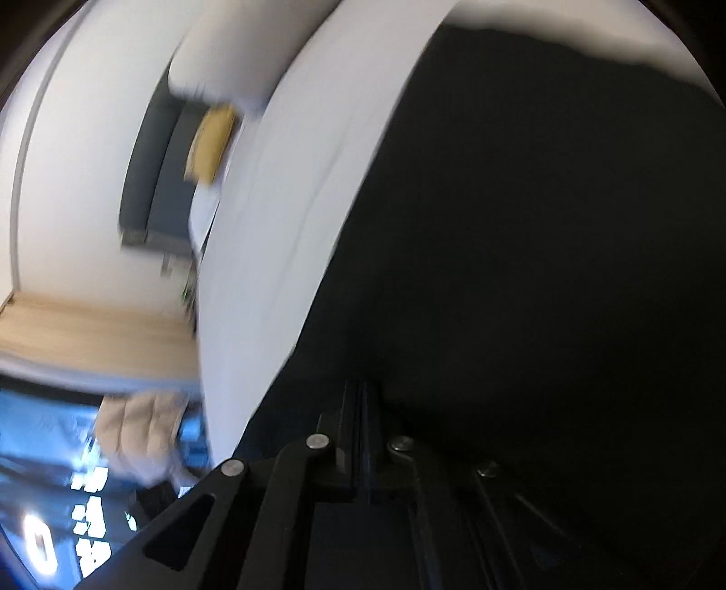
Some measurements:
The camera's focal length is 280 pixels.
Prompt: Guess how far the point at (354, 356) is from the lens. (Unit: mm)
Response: 145

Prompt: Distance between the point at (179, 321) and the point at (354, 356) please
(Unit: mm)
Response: 2560

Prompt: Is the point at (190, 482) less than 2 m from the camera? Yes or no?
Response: Yes

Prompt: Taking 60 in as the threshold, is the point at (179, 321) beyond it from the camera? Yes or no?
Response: Yes

